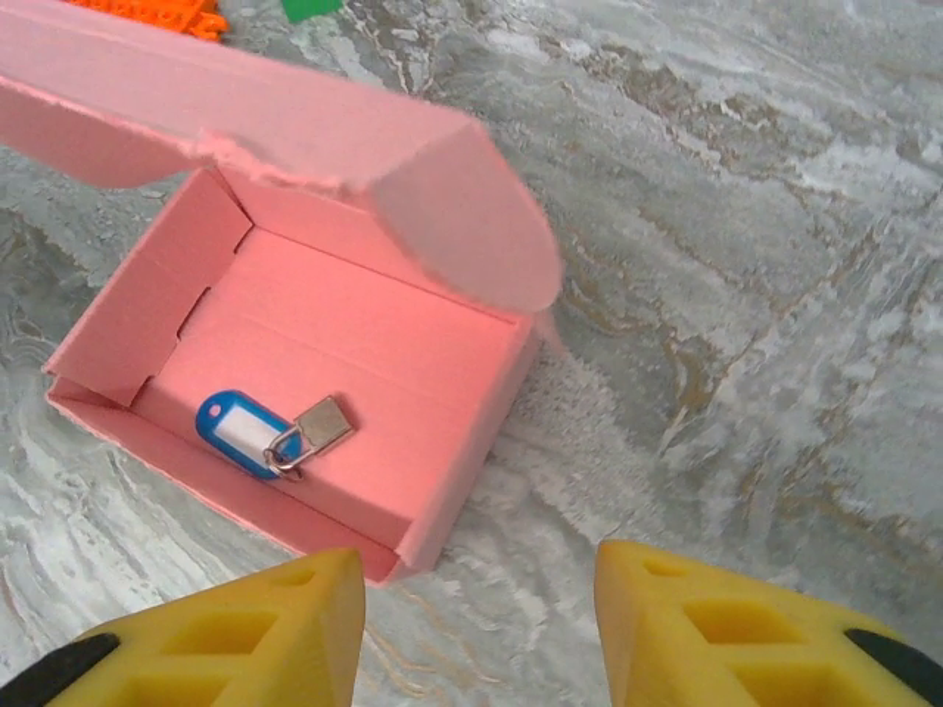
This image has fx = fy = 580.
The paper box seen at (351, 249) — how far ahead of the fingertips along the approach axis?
170 millimeters.
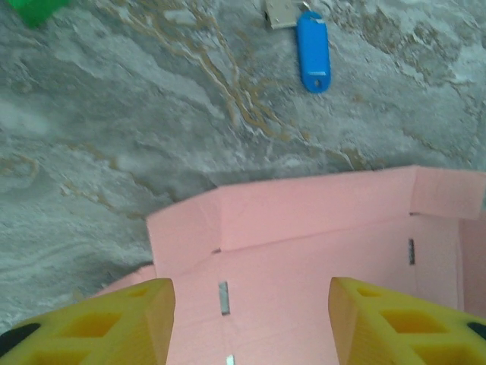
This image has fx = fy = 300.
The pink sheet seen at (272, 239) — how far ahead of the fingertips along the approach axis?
82 millimeters.
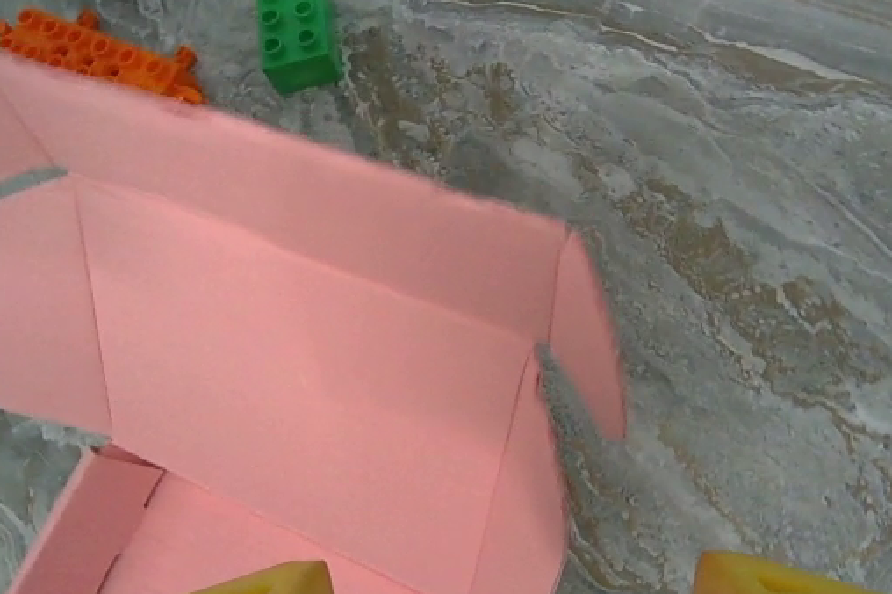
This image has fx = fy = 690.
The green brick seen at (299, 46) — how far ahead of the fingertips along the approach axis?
263 millimeters.
